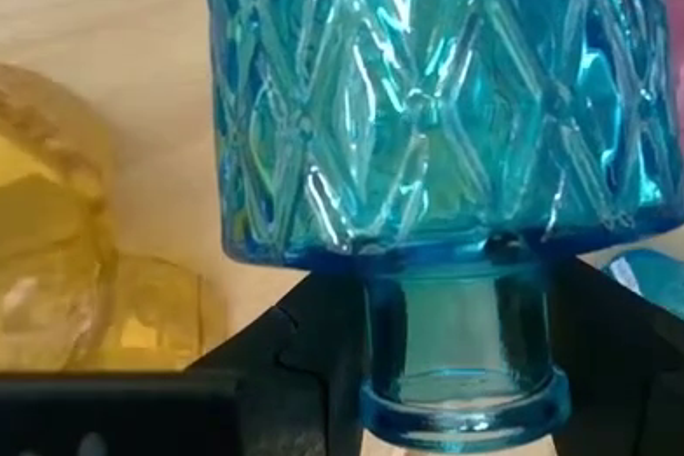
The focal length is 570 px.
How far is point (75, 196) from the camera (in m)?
0.165
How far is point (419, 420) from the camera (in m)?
0.076
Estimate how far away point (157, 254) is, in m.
0.180
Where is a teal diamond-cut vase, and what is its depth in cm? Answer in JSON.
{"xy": [437, 53], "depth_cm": 7.0}
